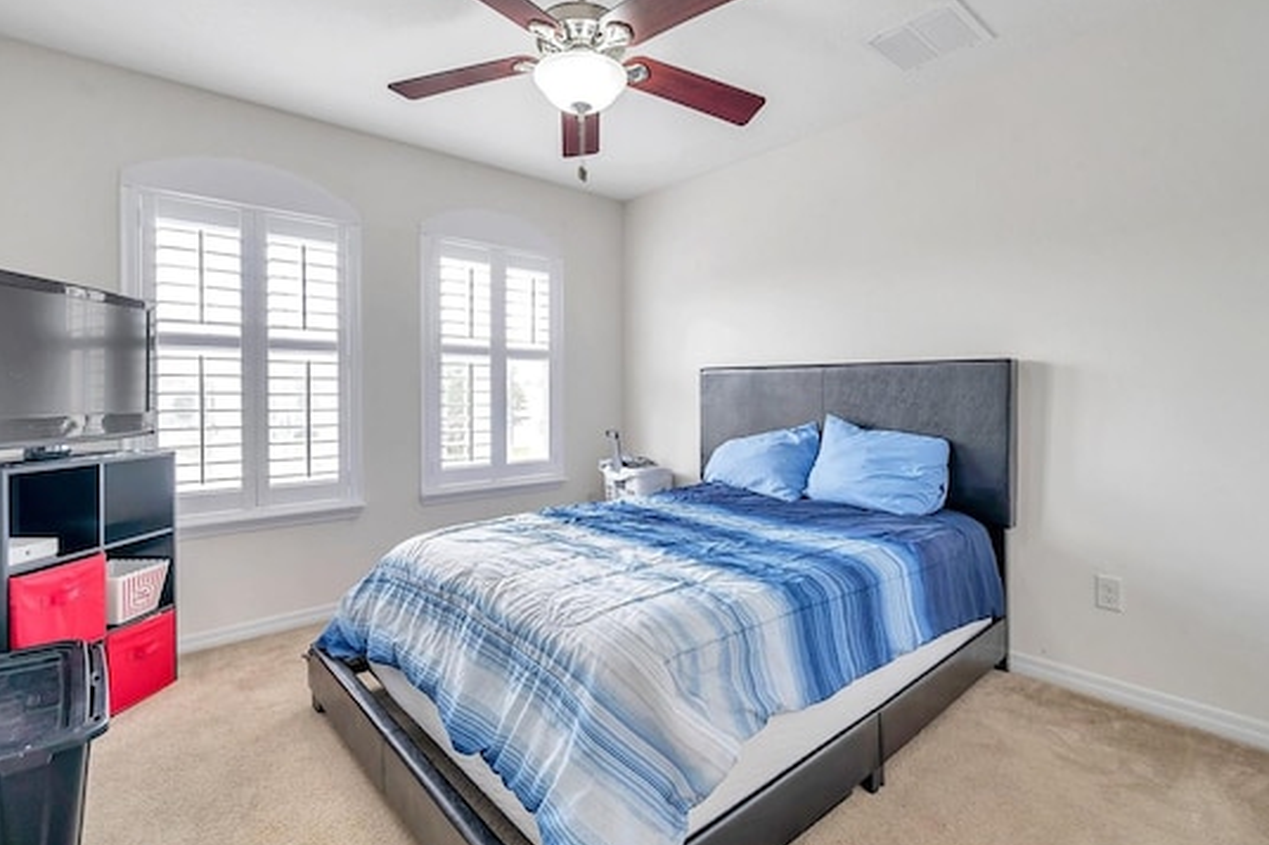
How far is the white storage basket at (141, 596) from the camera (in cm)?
257.0
